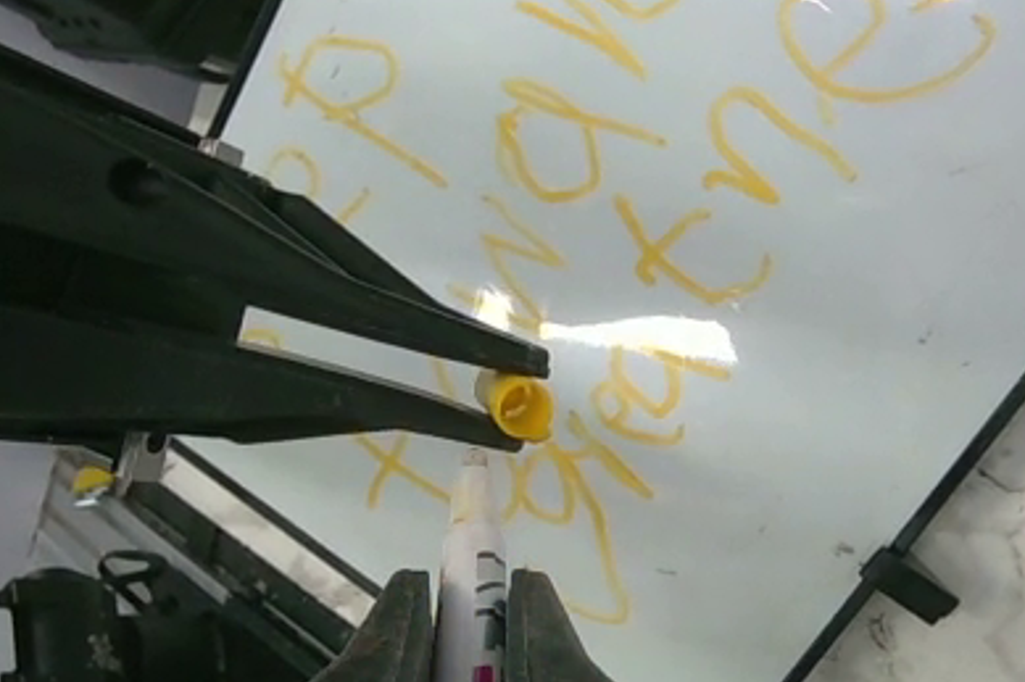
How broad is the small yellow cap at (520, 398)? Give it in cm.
1.4
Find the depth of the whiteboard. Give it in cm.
33.5
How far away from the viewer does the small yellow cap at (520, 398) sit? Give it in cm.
19.8
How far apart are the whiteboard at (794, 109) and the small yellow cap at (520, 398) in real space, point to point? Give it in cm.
19.2
